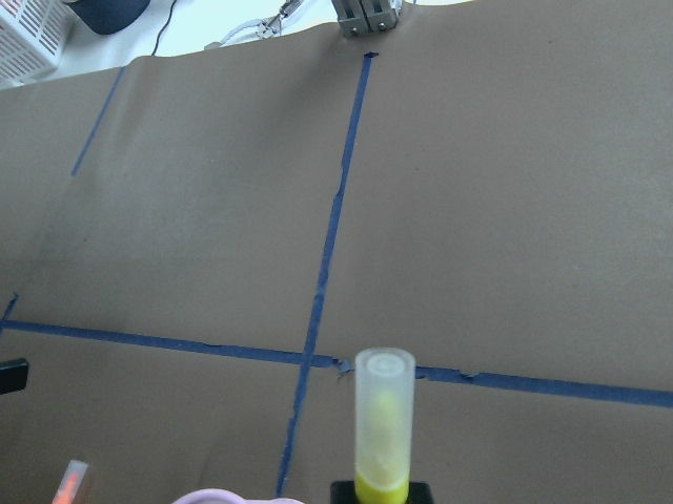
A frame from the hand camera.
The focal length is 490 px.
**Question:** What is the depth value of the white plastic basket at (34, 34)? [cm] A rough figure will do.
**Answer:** 96 cm

